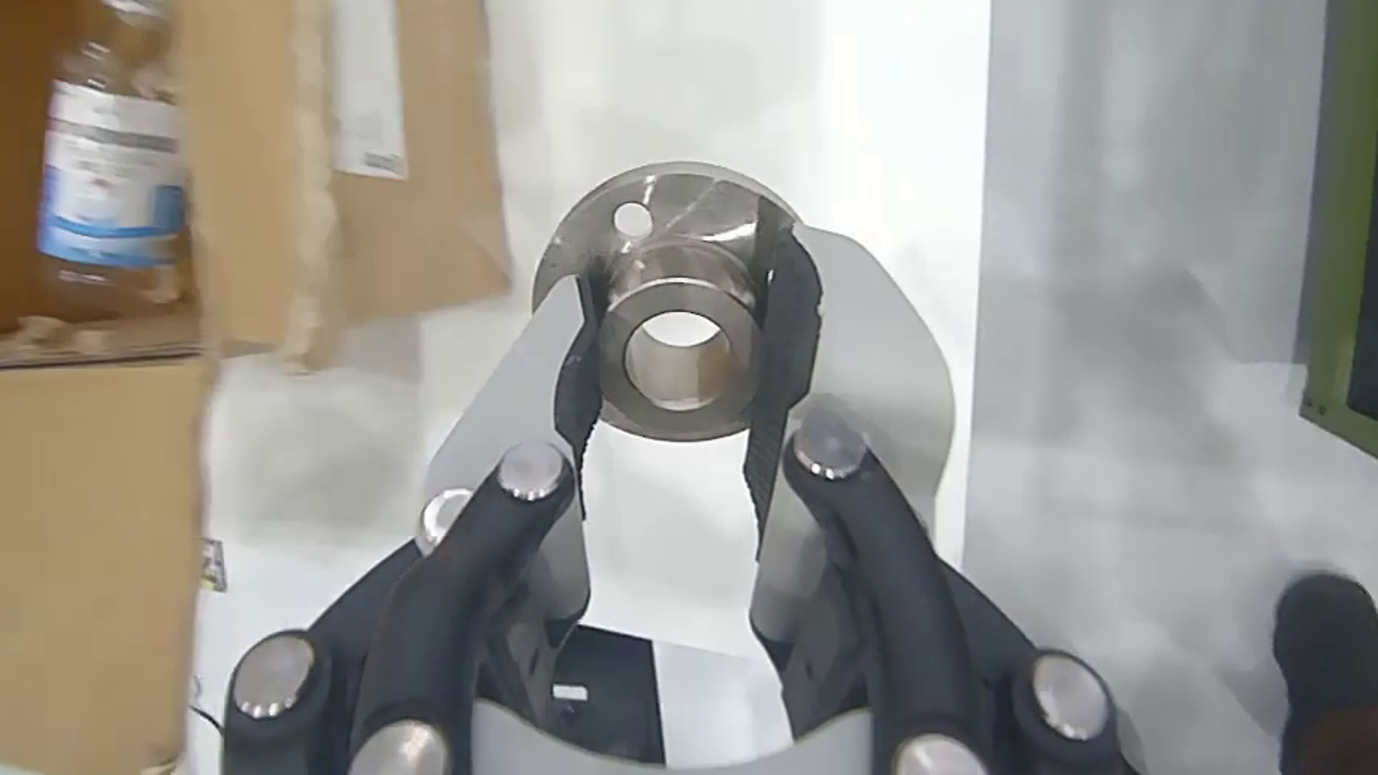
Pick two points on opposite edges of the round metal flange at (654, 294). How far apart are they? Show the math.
Actual size ≈ 5.1 cm
Endpoints: (622, 429), (687, 162)
Size in pixels = √((687 - 622)² + (429 - 162)²) = 275 px
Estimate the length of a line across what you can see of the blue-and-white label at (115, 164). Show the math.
Actual size ≈ 8.9 cm
Endpoints: (107, 266), (122, 95)
Size in pixels = √((122 - 107)² + (266 - 95)²) = 172 px
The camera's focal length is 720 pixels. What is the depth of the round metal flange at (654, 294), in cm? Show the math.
Distance from the camera = focal length × actual size / size in pixels = 720 × 5.1 / 275 = 13.4 cm
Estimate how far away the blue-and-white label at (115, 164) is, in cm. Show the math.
Distance from the camera = focal length × actual size / size in pixels = 720 × 8.9 / 172 = 37.3 cm
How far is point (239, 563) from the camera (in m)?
0.443
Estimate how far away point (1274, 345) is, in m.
0.768
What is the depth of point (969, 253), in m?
0.284
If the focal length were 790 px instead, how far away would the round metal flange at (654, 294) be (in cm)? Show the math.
Distance from the camera = focal length × actual size / size in pixels = 790 × 5.1 / 275 = 14.7 cm
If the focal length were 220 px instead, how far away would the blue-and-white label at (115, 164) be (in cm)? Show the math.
Distance from the camera = focal length × actual size / size in pixels = 220 × 8.9 / 172 = 11.4 cm
